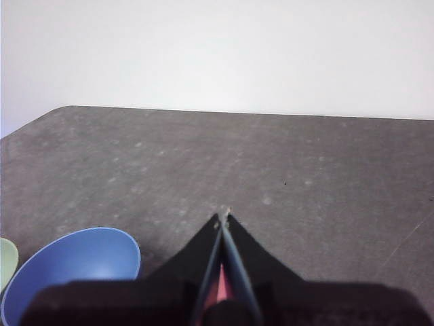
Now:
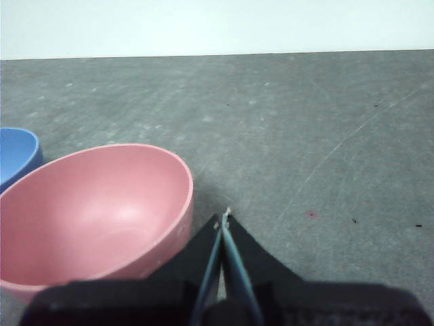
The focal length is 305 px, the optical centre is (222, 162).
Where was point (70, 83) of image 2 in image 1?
[139, 143]
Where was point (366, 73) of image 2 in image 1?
[420, 153]
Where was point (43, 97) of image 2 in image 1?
[117, 159]
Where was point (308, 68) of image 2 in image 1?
[361, 141]
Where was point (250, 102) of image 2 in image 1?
[306, 183]
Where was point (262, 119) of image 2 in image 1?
[319, 206]
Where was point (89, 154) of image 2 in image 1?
hidden
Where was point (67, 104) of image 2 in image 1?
[140, 170]
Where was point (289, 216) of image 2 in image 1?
out of view
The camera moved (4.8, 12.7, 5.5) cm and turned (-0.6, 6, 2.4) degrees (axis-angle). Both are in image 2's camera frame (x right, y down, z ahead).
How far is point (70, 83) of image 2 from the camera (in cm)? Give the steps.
In image 1: (139, 143)
Lens distortion: small
Corrected for the turn = (139, 143) rotated by (0.6, -6, -2.4) degrees = (103, 143)
Shift in y = 143 − 83 = 60 px
Pixels from centre = 143 − 162 = -19 px
Depth = (focal length × move down − pixels from centre × move ahead) ÷ shift = (305 × 12.7 − (-19) × 5.5) ÷ 60 = (3873.5 − (-104.5)) ÷ 60 = 3978 ÷ 60 = 66.3 cm
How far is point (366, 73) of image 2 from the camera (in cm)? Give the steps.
In image 1: (420, 153)
Lens distortion: small
Corrected for the turn = (420, 153) rotated by (0.6, -6, -2.4) degrees = (377, 143)
Shift in y = 143 − 73 = 70 px
Pixels from centre = 143 − 162 = -19 px
Depth = (focal length × move down − pixels from centre × move ahead) ÷ shift = (305 × 12.7 − (-19) × 5.5) ÷ 70 = (3873.5 − (-104.5)) ÷ 70 = 3978 ÷ 70 = 56.8 cm
